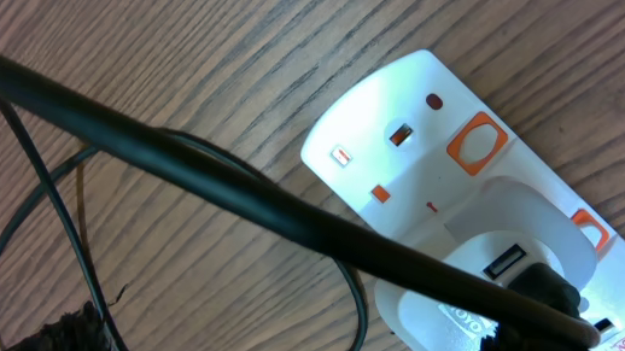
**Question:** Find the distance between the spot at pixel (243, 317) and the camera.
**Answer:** The camera is 210 millimeters from the spot at pixel (243, 317).

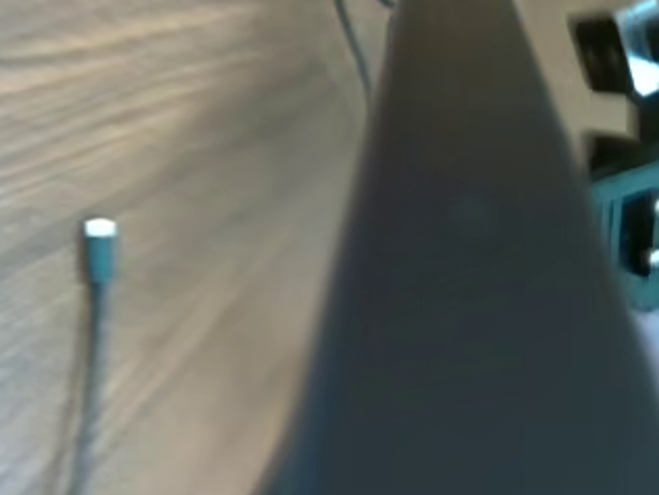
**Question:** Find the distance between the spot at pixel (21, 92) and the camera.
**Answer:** The camera is 250 millimeters from the spot at pixel (21, 92).

